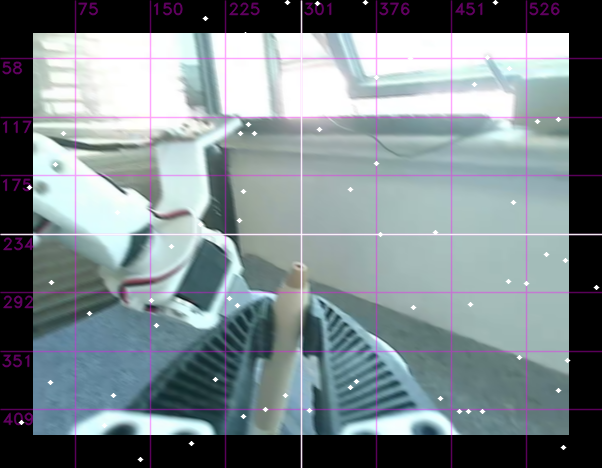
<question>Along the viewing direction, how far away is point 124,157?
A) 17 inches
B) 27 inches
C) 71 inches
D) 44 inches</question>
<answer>B</answer>
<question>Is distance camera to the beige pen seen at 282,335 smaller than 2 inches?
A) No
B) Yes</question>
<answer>A</answer>
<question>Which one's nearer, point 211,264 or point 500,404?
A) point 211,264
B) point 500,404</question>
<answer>A</answer>
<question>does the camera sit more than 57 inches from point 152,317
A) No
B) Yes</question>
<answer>A</answer>
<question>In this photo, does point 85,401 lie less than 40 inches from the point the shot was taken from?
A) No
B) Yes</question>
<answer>B</answer>
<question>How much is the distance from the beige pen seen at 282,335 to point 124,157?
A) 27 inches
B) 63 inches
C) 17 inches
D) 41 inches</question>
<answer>A</answer>
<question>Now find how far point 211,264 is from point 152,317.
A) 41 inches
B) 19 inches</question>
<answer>B</answer>
